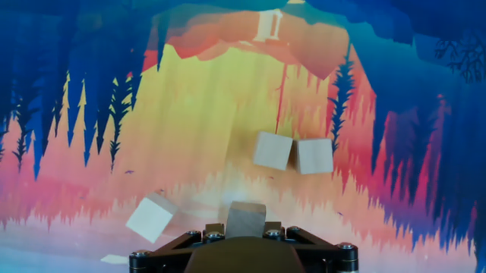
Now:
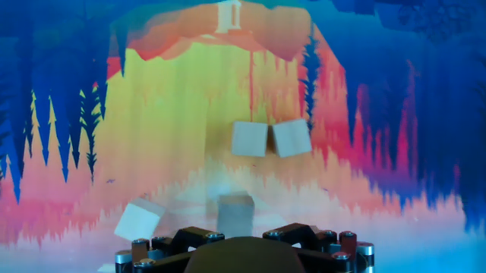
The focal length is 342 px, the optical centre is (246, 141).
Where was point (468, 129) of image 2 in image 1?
out of view
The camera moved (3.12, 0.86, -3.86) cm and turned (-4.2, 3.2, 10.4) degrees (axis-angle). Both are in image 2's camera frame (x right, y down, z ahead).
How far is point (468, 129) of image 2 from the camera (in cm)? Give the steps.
Same point in image 1: out of view, so can't triangulate
Depth ≈ 40.7 cm
